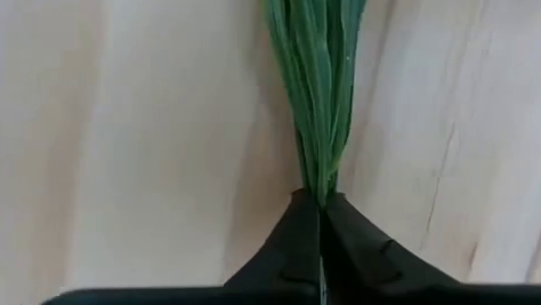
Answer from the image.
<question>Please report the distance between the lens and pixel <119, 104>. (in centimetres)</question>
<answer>10.5</answer>
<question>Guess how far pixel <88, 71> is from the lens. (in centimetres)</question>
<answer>10.3</answer>
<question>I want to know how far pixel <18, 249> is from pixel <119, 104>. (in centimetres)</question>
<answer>5.1</answer>
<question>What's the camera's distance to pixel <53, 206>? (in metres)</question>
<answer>0.108</answer>
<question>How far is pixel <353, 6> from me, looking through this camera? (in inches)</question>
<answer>4.1</answer>
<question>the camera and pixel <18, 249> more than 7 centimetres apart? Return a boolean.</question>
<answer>true</answer>
